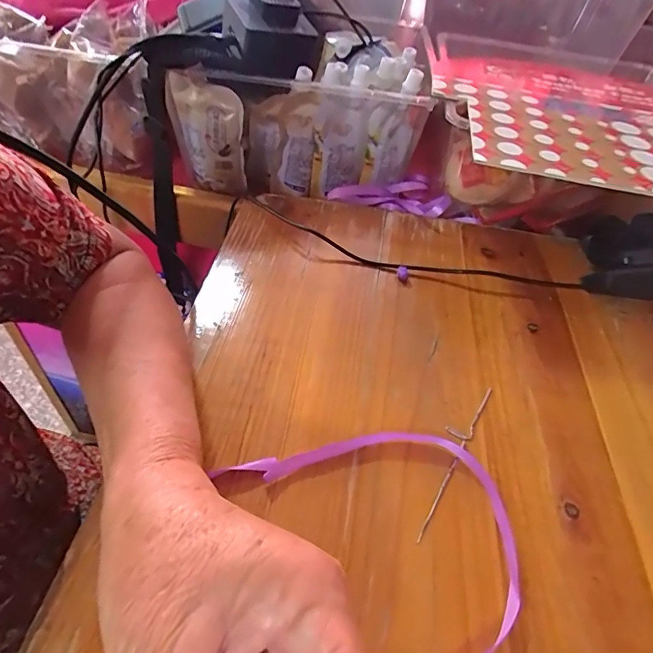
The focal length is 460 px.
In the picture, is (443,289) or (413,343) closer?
(413,343)

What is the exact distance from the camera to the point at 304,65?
1.462 ft

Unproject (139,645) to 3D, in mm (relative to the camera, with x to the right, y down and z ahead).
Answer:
(-50, 85, 121)

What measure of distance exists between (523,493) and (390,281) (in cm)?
19.8

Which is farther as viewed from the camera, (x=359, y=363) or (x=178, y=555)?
(x=359, y=363)

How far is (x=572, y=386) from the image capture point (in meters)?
0.335

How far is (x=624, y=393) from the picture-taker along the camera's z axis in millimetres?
337

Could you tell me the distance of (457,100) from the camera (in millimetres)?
431

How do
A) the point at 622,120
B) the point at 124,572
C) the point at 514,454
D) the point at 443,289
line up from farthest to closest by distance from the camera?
the point at 622,120 → the point at 443,289 → the point at 514,454 → the point at 124,572

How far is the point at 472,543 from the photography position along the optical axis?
24.7 centimetres

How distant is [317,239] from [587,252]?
0.870 ft

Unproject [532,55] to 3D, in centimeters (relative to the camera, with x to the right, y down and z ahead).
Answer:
(27.9, -36.7, 61.8)

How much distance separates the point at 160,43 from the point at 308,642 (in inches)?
19.36

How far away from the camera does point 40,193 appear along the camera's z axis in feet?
0.820

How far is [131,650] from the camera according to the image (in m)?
0.121

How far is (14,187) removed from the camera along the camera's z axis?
0.771 ft

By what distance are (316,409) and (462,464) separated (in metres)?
0.097

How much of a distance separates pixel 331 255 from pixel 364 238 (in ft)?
0.170

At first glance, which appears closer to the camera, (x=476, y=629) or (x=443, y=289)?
(x=476, y=629)

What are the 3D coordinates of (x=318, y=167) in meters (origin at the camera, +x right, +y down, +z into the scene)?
(-0.009, -0.179, 0.513)

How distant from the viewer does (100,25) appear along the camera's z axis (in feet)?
1.628

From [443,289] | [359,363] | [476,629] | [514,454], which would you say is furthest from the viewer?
[443,289]

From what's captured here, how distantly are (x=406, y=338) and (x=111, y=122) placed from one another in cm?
42.3
